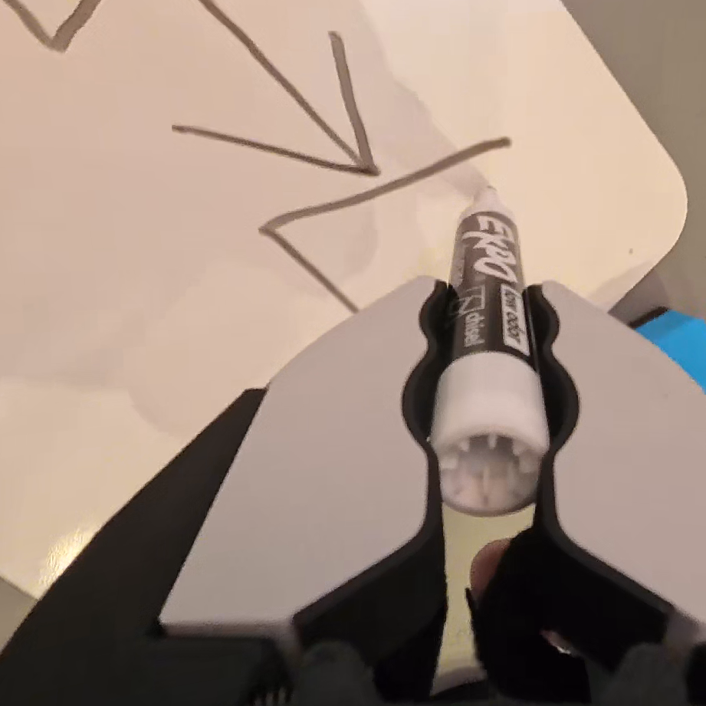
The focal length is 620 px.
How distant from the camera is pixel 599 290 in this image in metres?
0.195

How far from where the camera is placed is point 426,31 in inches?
6.88

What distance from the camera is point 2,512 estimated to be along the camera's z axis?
7.74 inches

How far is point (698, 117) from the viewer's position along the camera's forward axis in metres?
0.184

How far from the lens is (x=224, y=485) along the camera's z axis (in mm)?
85

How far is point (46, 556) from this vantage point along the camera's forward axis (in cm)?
20.0

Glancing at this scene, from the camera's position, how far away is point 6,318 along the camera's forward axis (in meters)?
0.186

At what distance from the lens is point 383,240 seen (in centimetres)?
18.7
